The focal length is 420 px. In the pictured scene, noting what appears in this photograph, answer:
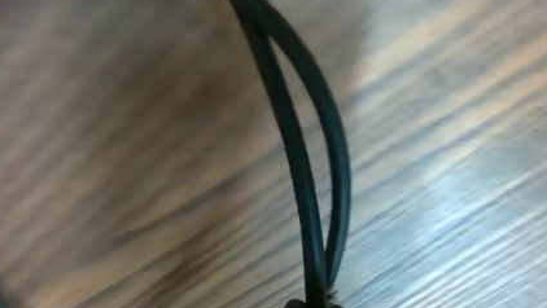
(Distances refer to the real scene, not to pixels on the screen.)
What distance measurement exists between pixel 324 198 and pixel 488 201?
6.0 centimetres

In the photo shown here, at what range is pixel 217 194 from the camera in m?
0.142

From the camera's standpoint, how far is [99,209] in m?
0.144

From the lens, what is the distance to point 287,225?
0.146 meters

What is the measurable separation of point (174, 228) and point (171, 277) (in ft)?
0.066

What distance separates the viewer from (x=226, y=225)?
0.146m

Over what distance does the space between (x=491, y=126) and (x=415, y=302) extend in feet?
0.242

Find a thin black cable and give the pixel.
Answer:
(293, 135)

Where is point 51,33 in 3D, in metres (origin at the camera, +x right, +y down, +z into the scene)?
(-0.061, -0.034, 0.126)

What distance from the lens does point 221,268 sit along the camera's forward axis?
5.97 inches

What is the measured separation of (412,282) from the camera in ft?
0.507

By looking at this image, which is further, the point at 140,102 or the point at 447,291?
the point at 447,291

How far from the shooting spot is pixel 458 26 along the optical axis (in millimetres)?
124

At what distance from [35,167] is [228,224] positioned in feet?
0.204

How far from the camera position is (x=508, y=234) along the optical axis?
0.148 meters

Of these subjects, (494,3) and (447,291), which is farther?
(447,291)

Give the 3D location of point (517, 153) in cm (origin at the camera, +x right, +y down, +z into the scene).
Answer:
(8.5, 0.0, 13.7)
